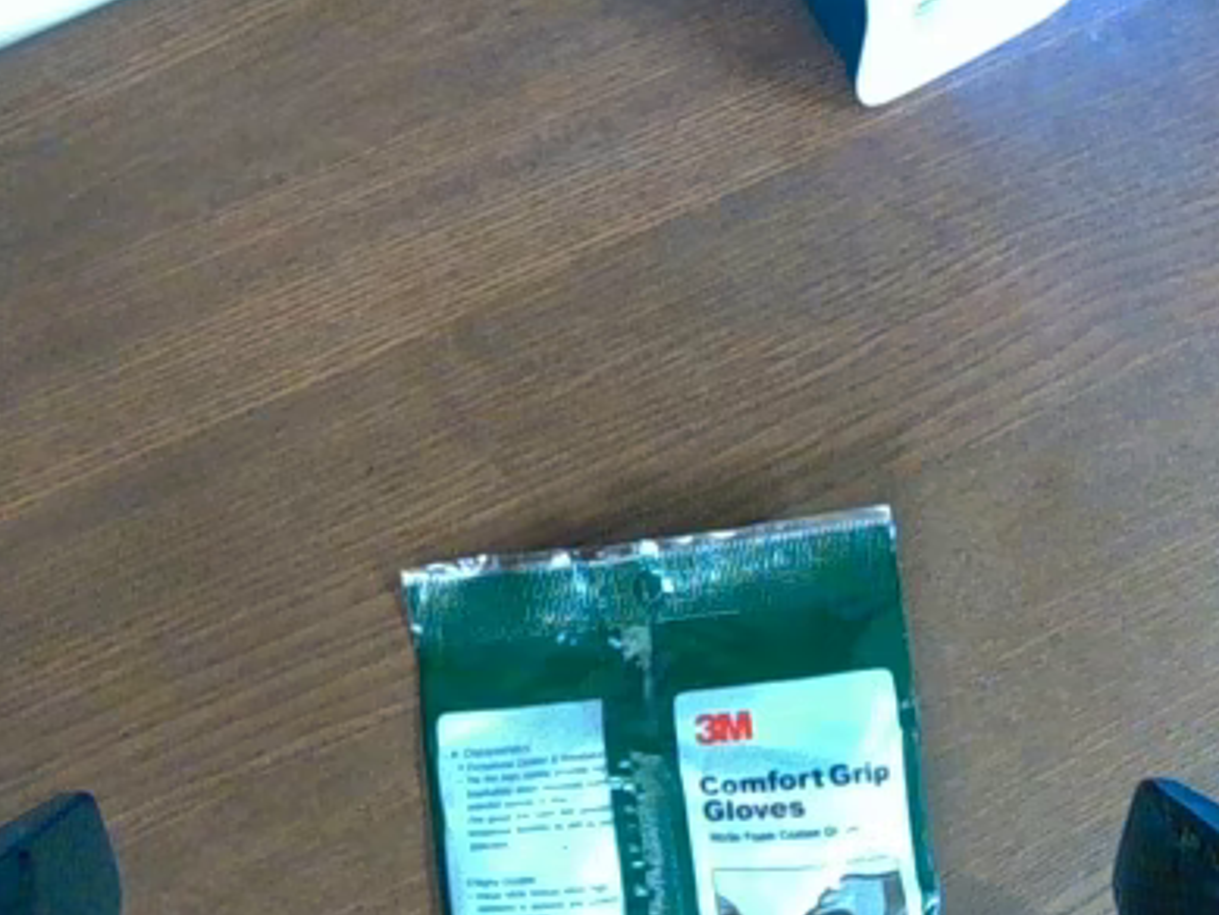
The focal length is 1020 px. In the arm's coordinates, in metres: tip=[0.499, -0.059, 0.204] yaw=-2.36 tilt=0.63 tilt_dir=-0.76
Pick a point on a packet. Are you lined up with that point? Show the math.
Packet: at (665, 681)
Spot straight below the gripper: (632, 724)
Gap right in the picture ≈ 0.009 m
Gap up in the picture ≈ 0.012 m
Picture right, in the arm's axes = (cos(yaw), sin(yaw)) = (cos(-2.36), sin(-2.36)) = (-0.710, -0.704)
Picture up, in the arm's axes = (-sin(yaw), cos(yaw)) = (0.704, -0.710)
Move = gap right · picture right + gap up · picture up = 0.009 · (-0.710, -0.704) + 0.012 · (0.704, -0.710) = (0.002, -0.015) m
New position = tip + move = (0.499, -0.059) + (0.002, -0.015) = (0.501, -0.074) m
Distance to move = √(0.002² + (-0.015)²) = 0.015 m
Lined up (within 0.02 m)? 0.015 < 0.02, so yes
